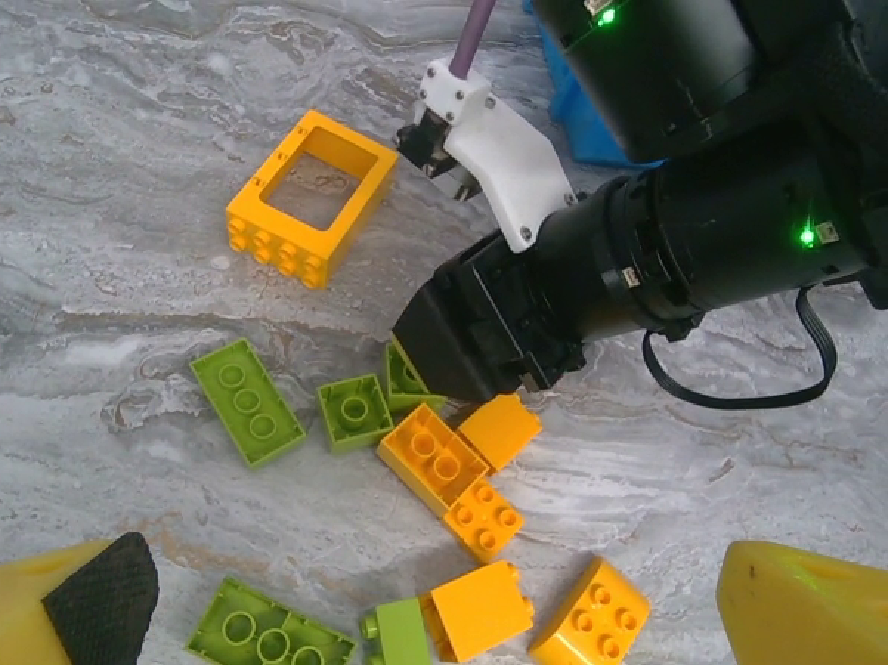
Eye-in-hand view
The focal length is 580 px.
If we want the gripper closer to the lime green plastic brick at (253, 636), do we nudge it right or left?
Left.
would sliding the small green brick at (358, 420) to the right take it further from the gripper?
No.
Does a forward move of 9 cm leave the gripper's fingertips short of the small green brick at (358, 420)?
Yes.
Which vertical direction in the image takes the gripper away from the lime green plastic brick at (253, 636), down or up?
Up.
